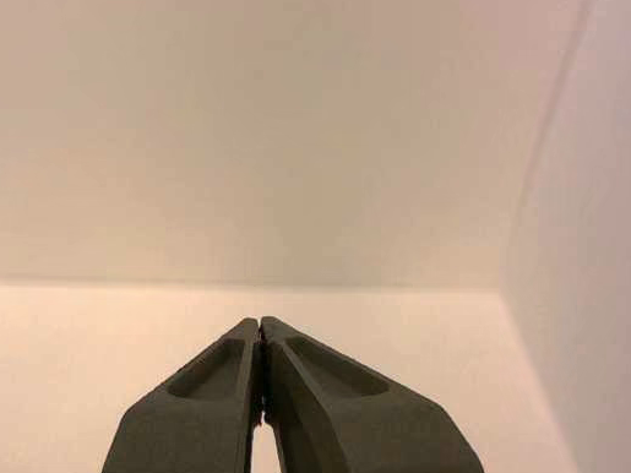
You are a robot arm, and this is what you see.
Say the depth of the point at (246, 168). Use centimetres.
54.8 centimetres
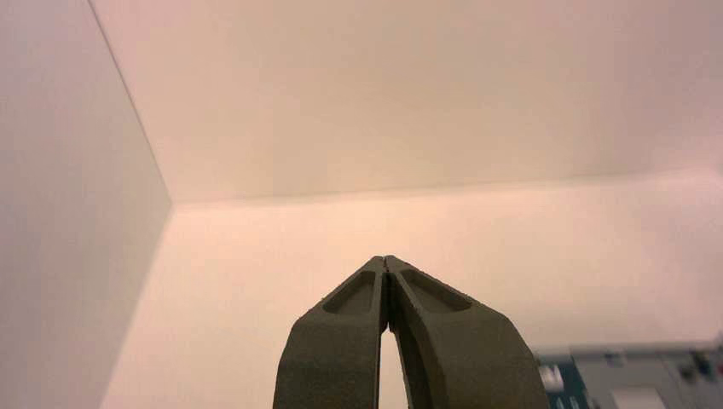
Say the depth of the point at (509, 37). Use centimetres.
52.0 centimetres
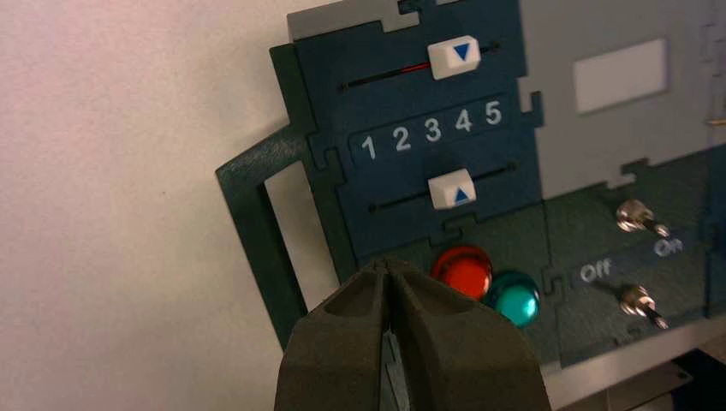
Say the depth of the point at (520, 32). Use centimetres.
16.4 centimetres
